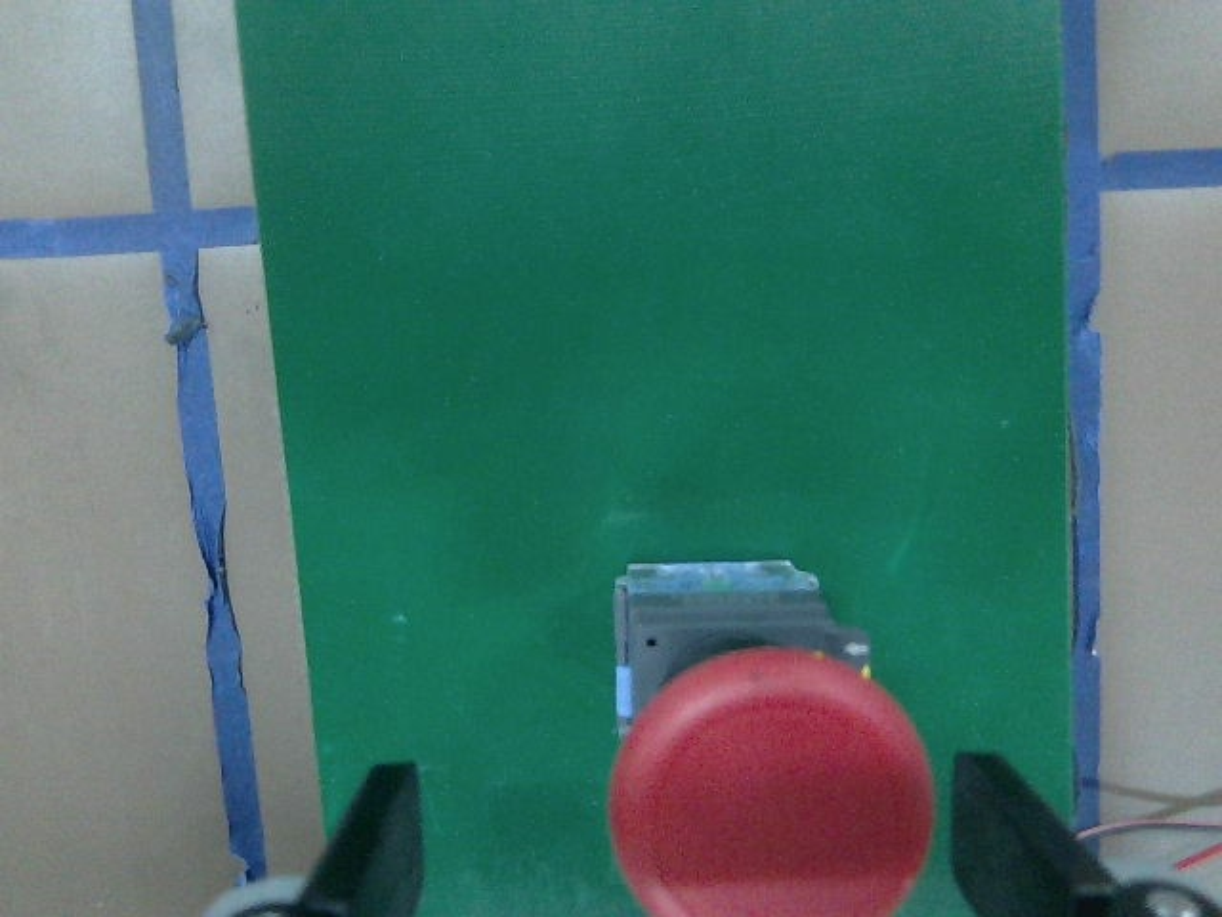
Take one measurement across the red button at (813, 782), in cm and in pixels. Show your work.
Actual span ≈ 4.7 cm
Edges: (611, 782), (930, 782)
Apparent span = 930 - 611 = 319 px
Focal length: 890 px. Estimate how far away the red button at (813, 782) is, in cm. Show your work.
Depth = focal length * actual span / apparent span = 890 * 4.7 / 319 = 13.1 cm
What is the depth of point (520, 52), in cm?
16.0
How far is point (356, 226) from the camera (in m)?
0.162
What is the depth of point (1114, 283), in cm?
23.6
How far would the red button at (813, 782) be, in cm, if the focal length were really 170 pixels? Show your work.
Depth = focal length * actual span / apparent span = 170 * 4.7 / 319 = 2.5 cm
